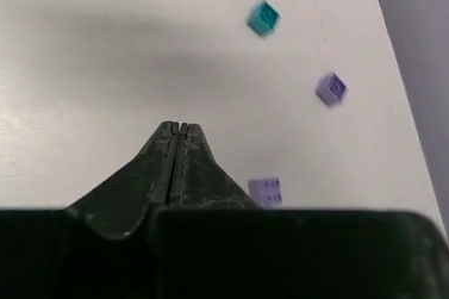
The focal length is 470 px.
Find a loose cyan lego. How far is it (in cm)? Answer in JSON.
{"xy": [264, 18], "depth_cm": 61.3}
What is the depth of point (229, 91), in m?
0.57
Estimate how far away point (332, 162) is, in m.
0.64
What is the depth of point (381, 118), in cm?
72.2
